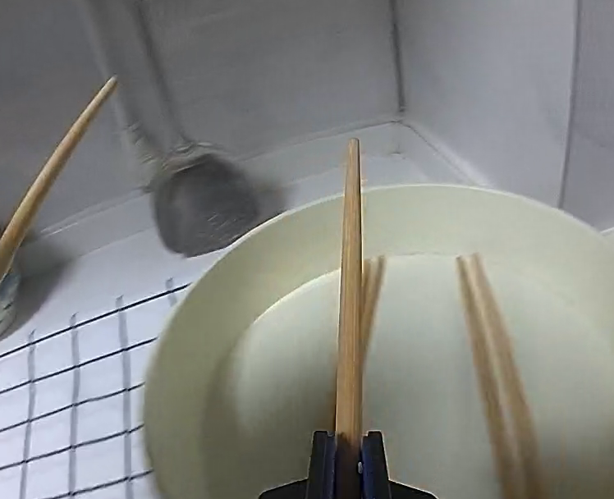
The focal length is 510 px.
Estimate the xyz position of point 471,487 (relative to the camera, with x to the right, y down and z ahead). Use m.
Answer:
(0.084, 0.120, 0.226)

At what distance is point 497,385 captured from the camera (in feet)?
0.889

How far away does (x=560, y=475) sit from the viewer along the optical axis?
0.218 metres

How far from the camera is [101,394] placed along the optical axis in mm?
357

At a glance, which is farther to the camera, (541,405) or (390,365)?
(390,365)

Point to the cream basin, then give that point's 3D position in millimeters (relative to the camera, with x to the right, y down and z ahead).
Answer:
[211, 350], at (-62, 64, 318)

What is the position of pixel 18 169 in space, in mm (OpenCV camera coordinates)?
(-298, -93, 459)

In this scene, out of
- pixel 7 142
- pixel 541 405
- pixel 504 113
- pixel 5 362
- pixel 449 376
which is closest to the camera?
pixel 541 405

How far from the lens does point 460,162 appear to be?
0.445 metres

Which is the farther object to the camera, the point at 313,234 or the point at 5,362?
the point at 5,362

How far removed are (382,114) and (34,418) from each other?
17.94 inches

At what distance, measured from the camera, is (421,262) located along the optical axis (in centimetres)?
36.4

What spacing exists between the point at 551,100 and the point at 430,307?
16.1cm

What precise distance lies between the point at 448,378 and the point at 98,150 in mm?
396

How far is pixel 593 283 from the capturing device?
0.288m

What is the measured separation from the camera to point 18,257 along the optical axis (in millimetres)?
499

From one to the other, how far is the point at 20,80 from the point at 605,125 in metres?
0.489

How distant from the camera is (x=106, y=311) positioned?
1.334 feet
